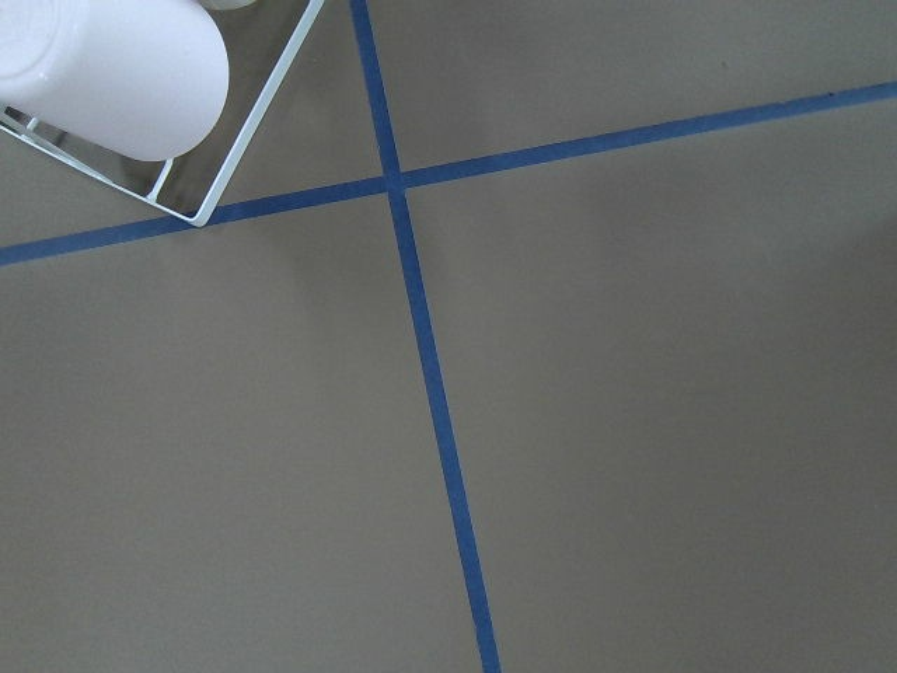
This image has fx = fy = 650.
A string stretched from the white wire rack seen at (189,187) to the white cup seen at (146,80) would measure 0.129 m.
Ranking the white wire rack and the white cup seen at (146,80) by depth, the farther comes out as the white wire rack.
